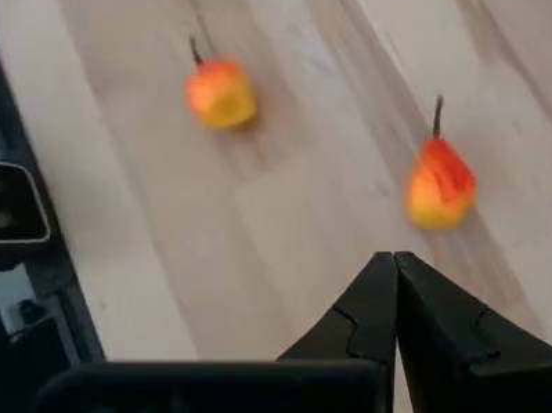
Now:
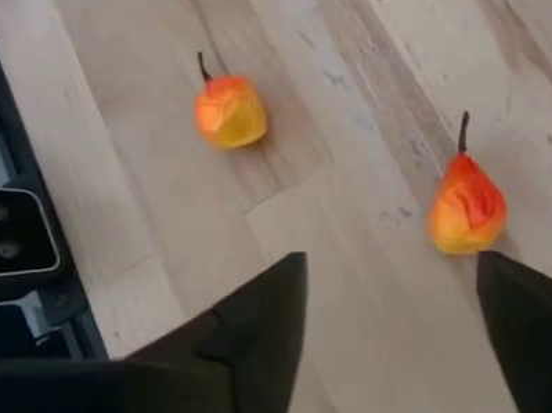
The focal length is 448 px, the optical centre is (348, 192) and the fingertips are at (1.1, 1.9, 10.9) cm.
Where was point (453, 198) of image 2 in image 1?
[427, 174]
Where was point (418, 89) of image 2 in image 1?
[397, 76]
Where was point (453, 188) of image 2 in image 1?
[428, 166]
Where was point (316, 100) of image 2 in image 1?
[302, 85]
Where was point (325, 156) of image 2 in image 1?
[310, 138]
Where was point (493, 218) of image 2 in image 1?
[464, 193]
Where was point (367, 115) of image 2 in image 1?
[349, 100]
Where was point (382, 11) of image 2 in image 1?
[366, 5]
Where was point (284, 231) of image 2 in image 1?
[270, 209]
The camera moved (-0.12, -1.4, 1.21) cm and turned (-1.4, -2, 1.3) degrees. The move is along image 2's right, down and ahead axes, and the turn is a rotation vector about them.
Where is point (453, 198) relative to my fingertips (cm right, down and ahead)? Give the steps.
Same point in image 1: (427, 174)
Lens distortion: small
Corrected for the turn = (427, 174) rotated by (1.4, 2, -1.3) degrees = (443, 161)
Disparity in y = 161 - 198 = -37 px
Pixels from centre = 161 - 192 = -31 px
Depth = (focal length * move down - pixels from centre * move ahead) / disparity = (448 * (-1.4) - (-31) * 1.21) / (-37) = (-627.2 - (-37.51)) / (-37) = -589.69 / (-37) = 15.9 cm
Right of the camera = (x - centre x) * depth / focal length = (453 - 348) * 15.9 / 448 = 3.7 cm
Down from the camera = (y - centre y) * depth / focal length = (198 - 192) * 15.9 / 448 = 0.2 cm
From the fingertips = (right, down, depth) - fingertips = (3.7, 0.2, 15.9) - (1.1, 1.9, 10.9) = (2.6, -1.7, 5.0) cm
Between the fingers? no
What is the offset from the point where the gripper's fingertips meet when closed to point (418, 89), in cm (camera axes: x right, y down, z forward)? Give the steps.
Same point in image 1: (397, 76)
Lens distortion: small
Corrected for the turn = (397, 76) rotated by (1.4, 2, -1.3) degrees = (410, 62)
Disparity in y = 62 - 89 = -27 px
Pixels from centre = 62 - 192 = -130 px
Depth = (focal length * move down - pixels from centre * move ahead) / disparity = (448 * (-1.4) - (-130) * 1.21) / (-27) = (-627.2 - (-157.3)) / (-27) = -469.9 / (-27) = 17.4 cm
Right of the camera = (x - centre x) * depth / focal length = (418 - 348) * 17.4 / 448 = 2.7 cm
Down from the camera = (y - centre y) * depth / focal length = (89 - 192) * 17.4 / 448 = -4.0 cm
From the fingertips = (right, down, depth) - fingertips = (2.7, -4.0, 17.4) - (1.1, 1.9, 10.9) = (1.6, -5.9, 6.5) cm
Between the fingers? no
